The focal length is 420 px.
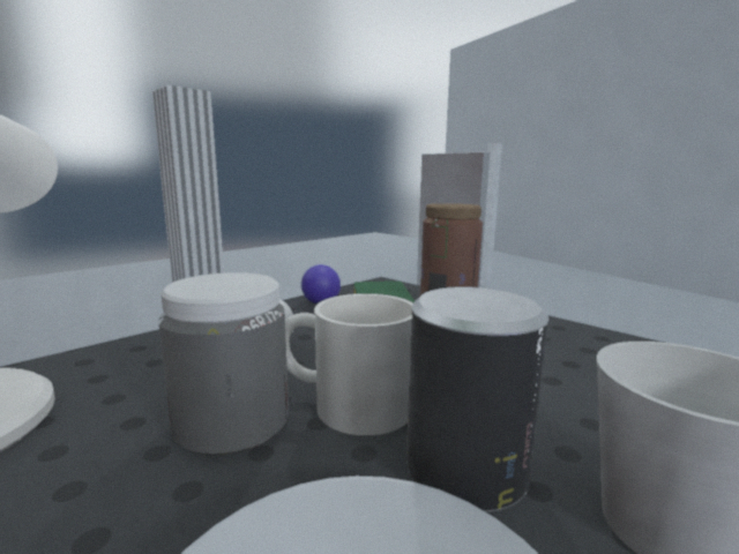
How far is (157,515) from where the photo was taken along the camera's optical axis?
8.84 inches

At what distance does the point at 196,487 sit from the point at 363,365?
0.12 meters

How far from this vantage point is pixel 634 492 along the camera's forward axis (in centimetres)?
19.7

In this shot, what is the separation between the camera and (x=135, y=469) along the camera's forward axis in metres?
0.26

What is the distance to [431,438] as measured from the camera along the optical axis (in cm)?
22.6

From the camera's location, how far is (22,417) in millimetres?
286

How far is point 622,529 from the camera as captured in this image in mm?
209

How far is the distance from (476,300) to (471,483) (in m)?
0.10

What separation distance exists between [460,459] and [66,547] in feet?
0.66

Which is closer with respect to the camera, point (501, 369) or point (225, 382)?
point (501, 369)

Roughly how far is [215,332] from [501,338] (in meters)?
0.16

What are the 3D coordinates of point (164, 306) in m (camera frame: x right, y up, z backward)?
(-0.127, -0.018, -0.259)

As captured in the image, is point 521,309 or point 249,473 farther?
point 249,473

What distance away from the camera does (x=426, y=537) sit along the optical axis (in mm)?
198

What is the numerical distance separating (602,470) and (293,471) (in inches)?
6.93

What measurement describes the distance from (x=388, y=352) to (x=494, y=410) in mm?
91

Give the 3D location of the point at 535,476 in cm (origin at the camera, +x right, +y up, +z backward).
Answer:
(10.2, -12.3, -25.7)

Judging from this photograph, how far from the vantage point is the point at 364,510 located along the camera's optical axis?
0.687 feet

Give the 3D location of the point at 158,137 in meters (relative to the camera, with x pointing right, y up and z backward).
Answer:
(-1.045, 0.690, -2.067)

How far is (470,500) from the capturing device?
0.22 meters

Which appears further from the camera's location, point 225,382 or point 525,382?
point 225,382
